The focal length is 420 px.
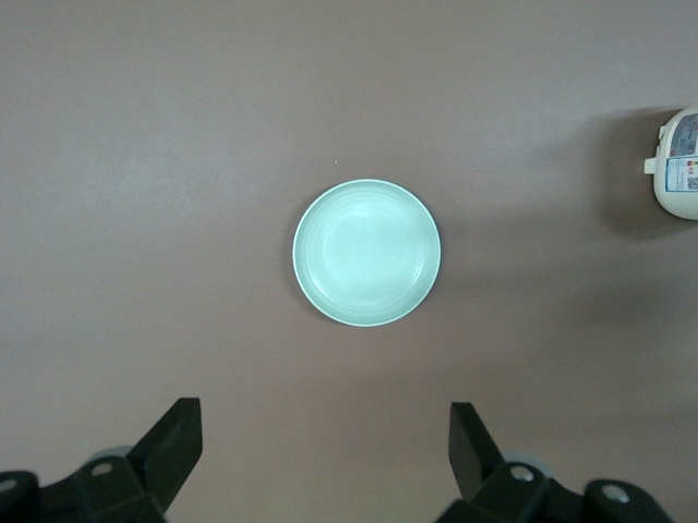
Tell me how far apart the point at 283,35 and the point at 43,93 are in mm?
300

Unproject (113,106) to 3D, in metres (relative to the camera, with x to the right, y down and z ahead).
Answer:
(-0.290, -0.196, 0.512)

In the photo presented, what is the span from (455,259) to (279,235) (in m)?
0.227

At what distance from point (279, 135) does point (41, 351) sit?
1.402 feet

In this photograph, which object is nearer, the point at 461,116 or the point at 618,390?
the point at 461,116

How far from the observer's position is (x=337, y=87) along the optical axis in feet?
1.673

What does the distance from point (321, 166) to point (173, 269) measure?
23.1 cm

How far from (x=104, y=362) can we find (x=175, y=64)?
1.291ft

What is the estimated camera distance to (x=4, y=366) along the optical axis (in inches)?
21.00

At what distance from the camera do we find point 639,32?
500 millimetres

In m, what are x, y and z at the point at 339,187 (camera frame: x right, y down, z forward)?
(-0.015, -0.097, 0.518)

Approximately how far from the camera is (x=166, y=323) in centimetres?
55.4

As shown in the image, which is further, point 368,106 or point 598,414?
point 598,414

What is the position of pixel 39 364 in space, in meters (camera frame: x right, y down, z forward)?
(-0.419, 0.131, 0.564)

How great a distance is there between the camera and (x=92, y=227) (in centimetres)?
53.5

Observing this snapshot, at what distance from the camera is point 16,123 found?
1.693 ft

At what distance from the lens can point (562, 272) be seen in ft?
1.789

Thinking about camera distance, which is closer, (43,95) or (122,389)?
(43,95)

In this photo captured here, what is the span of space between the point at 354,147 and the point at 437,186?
11.5cm

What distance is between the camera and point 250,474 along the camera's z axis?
58.6 centimetres

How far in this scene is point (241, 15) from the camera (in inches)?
19.56
